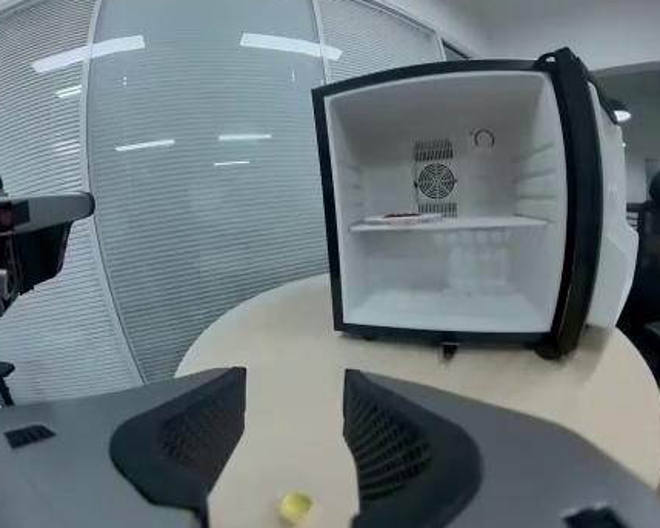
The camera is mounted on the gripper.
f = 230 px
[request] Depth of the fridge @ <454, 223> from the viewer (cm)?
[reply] Roughly 38.3 centimetres.
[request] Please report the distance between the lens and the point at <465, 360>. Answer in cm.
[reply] Roughly 37.2 centimetres.
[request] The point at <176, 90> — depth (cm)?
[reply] Roughly 70.1 centimetres.
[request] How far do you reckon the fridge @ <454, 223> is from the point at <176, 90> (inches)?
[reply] Roughly 44.0 inches.
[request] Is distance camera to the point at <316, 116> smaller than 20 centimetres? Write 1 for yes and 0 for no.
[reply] 0
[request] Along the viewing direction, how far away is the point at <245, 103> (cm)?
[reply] Roughly 85.2 centimetres.
